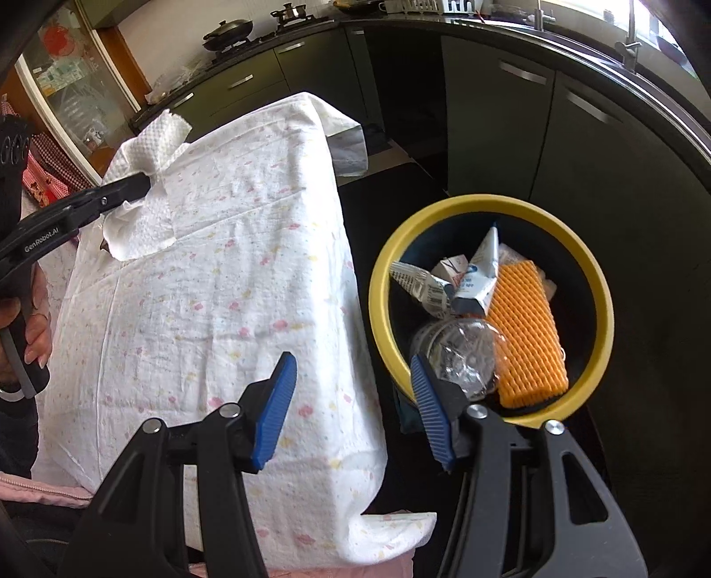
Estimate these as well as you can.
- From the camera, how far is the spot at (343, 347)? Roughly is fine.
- 8 inches.
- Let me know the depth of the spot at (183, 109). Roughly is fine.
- 40 inches.
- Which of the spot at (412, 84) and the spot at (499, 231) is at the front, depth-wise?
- The spot at (499, 231).
